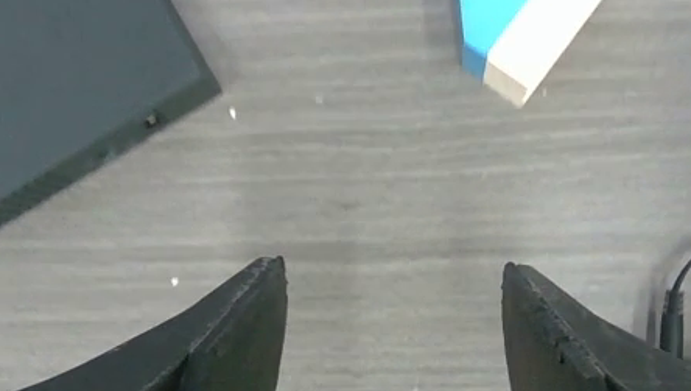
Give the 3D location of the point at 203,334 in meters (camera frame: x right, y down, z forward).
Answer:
(-0.021, 0.021, 0.102)

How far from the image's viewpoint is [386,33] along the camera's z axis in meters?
0.280

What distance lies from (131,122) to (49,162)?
3.5cm

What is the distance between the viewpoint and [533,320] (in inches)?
4.39

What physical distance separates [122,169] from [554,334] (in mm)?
229

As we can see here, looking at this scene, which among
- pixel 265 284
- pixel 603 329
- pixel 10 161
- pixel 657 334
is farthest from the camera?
pixel 10 161

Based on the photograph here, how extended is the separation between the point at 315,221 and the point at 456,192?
0.058 m

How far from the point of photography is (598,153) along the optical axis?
0.261m

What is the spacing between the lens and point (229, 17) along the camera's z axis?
291mm

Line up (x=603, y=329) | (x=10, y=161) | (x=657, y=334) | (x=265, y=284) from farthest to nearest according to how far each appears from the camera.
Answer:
(x=10, y=161) > (x=657, y=334) > (x=265, y=284) > (x=603, y=329)

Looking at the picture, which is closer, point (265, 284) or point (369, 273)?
point (265, 284)

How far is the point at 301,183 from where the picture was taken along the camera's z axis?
277 mm

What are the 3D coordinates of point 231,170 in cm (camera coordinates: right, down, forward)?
(-4.6, -1.0, 28.2)

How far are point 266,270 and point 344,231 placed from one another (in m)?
0.134

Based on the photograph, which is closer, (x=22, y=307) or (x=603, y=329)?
(x=603, y=329)

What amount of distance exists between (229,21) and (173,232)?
9.2 centimetres

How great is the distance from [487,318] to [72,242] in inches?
6.81

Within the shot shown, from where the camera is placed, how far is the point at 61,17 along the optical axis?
0.900 ft

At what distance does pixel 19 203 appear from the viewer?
0.280m

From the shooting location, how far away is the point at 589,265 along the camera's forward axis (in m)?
0.256

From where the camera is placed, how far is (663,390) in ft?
0.246

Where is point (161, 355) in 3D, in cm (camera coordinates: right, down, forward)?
(-2.5, 2.2, 9.3)
